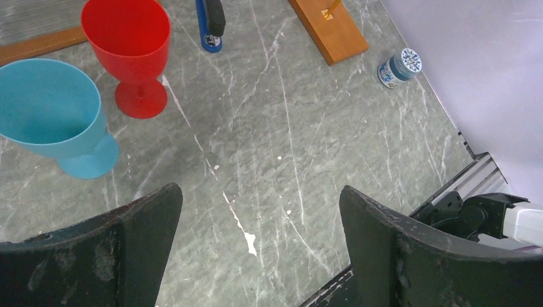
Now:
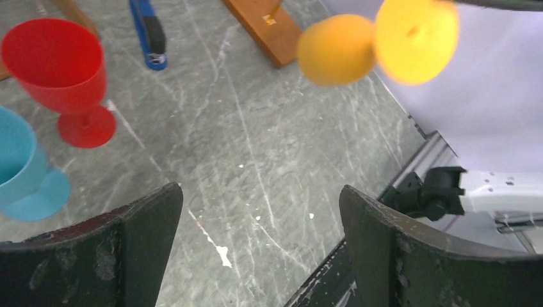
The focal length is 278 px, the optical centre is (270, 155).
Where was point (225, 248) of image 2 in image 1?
[252, 236]
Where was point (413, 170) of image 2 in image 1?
[455, 190]
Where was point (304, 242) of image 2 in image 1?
[331, 244]
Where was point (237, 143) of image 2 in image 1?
[278, 134]
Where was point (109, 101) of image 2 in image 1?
[163, 76]
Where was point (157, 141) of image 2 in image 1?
[202, 121]
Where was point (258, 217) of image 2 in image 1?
[289, 211]
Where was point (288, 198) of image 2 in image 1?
[321, 197]
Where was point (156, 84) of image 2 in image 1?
[209, 66]
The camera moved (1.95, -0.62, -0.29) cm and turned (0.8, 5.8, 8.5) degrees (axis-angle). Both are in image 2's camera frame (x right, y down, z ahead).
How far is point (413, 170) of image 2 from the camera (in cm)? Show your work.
In image 1: (455, 190)
Lens distortion: small
With the camera's turn undone = (455, 190) rotated by (-0.8, -5.8, -8.5) degrees = (420, 168)
Shift in x = 420 - 413 = 7 px, too small to triangulate
Depth ≈ 66.8 cm
